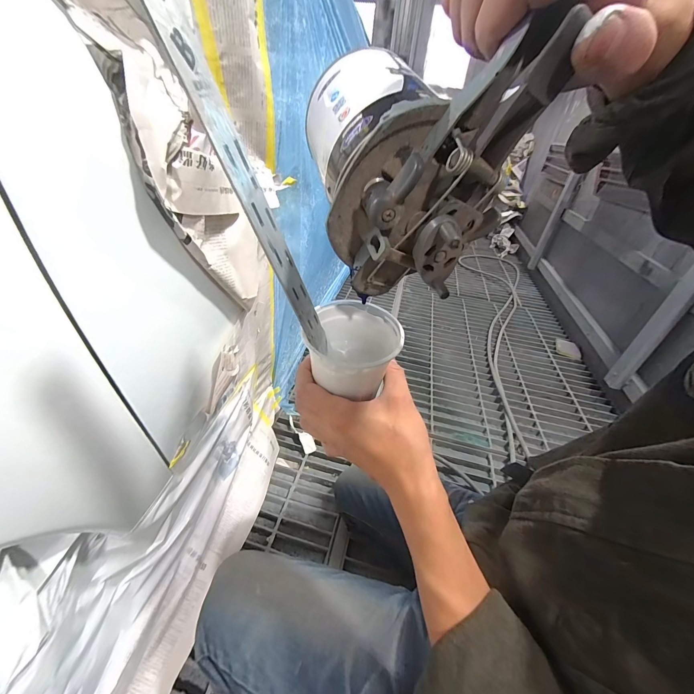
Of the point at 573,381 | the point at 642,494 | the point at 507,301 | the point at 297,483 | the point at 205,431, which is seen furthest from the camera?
the point at 507,301

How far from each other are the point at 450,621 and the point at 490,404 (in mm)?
1042

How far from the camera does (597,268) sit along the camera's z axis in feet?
4.495

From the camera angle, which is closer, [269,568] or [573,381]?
[269,568]

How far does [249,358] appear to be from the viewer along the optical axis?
59.6cm

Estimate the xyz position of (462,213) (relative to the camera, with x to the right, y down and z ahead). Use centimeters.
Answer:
(6.5, -7.5, 17.0)

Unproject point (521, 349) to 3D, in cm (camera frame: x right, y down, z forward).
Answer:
(82.4, 1.0, 142.6)

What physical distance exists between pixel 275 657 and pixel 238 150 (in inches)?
18.77

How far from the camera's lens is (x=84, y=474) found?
0.946 ft

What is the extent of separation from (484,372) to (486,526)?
980 millimetres

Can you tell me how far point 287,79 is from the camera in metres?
0.442

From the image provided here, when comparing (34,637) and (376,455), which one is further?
(34,637)

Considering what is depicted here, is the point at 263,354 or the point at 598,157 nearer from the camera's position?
the point at 598,157

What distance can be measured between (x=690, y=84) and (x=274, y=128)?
0.430 meters

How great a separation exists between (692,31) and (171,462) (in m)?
0.649

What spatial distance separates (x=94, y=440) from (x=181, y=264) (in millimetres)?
207

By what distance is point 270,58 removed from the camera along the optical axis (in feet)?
1.292

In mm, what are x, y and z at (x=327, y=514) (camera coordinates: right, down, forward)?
(-49, 422, 764)

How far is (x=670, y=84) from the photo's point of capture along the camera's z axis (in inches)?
8.57

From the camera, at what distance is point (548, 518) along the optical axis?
0.775 feet

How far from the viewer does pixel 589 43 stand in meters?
0.123

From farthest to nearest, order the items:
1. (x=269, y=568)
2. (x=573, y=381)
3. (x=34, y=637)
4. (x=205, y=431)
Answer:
(x=573, y=381) > (x=205, y=431) > (x=269, y=568) > (x=34, y=637)

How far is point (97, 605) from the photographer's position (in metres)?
0.380
